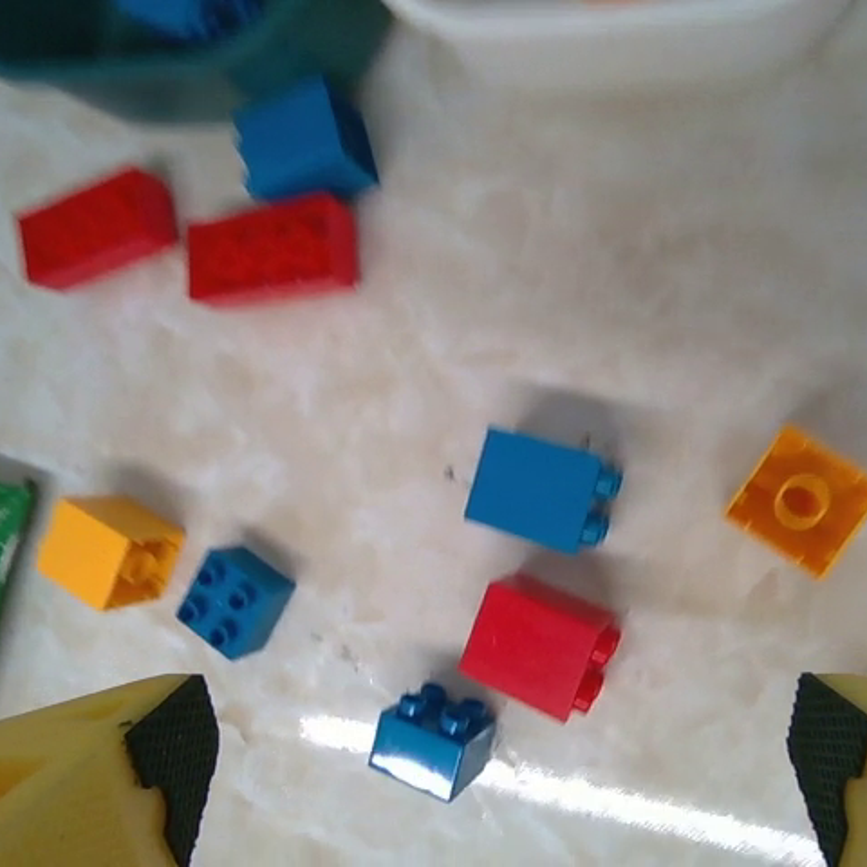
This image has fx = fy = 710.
- Euclidean distance, fingertips → the orange lego @ x=808, y=497?
- 0.133 m
- How big is the sideways gap from the hand to the red block @ x=542, y=645, and which way?
- 0.013 m right
- Give the distance from the end effector fingertips to the small blue brick @ x=434, y=741.
- 0.149 m
- Is the red block @ x=542, y=645 still farther away than 0.2 m along the line the tool tip is pointing? (Y/N)
- N
